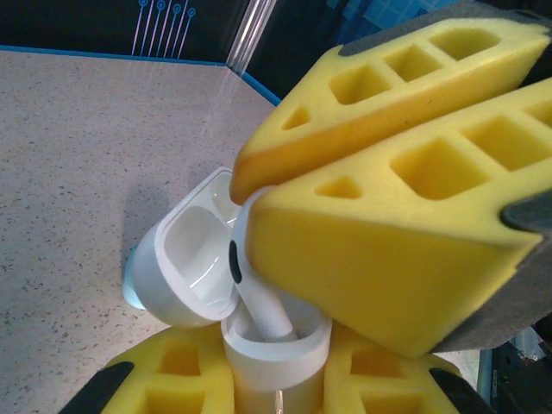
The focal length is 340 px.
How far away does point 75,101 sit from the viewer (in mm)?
425

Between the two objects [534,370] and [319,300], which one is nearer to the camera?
[319,300]

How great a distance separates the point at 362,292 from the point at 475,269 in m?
0.016

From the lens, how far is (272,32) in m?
0.773

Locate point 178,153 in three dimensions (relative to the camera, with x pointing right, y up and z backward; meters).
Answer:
(-0.130, 0.071, -0.449)

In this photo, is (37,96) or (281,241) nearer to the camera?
(281,241)

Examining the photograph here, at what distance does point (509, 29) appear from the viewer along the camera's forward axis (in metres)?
0.066

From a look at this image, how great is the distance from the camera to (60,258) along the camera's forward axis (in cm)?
27.0

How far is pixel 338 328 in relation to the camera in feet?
0.235

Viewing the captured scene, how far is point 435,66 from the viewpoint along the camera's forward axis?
0.208 feet

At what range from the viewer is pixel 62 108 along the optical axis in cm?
40.4

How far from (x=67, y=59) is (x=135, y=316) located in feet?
1.381

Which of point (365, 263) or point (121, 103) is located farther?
point (121, 103)

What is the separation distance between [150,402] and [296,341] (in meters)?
0.026

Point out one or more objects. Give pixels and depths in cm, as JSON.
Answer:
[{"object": "white charging case", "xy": [276, 349], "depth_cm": 5.7}, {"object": "white earbud", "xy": [258, 297], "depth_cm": 6.2}]

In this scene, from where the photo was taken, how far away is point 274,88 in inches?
32.07

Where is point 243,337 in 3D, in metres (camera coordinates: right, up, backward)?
(-0.006, -0.024, -0.062)
